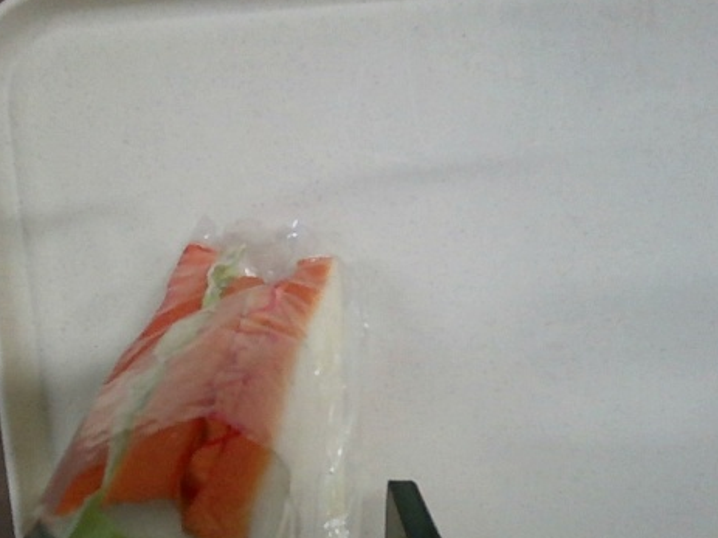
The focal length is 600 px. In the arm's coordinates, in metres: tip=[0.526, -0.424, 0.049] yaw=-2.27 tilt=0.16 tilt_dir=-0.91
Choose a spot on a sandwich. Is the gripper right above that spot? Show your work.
Sandwich: pixel (211, 425)
Going straight down, the gripper lands at: (248, 501)
Offset right in the picture ≈ -0.006 m
Offset up in the picture ≈ 0.029 m
Picture right, in the arm's axes = (cos(yaw), sin(yaw)) = (cos(-2.27), sin(-2.27)) = (-0.644, -0.765)
Picture up, in the arm's axes = (-sin(yaw), cos(yaw)) = (0.765, -0.644)
Move = offset right × picture right + offset up × picture up = -0.006 × (-0.644, -0.765) + 0.029 × (0.765, -0.644) = (0.026, -0.014) m
Goal = tip + move = (0.526, -0.424) + (0.026, -0.014) = (0.552, -0.438) m
Length of the move = √(0.026² + (-0.014)²) = 0.030 m
Lined up (within 0.02 m)? 0.030 ≥ 0.02, so no
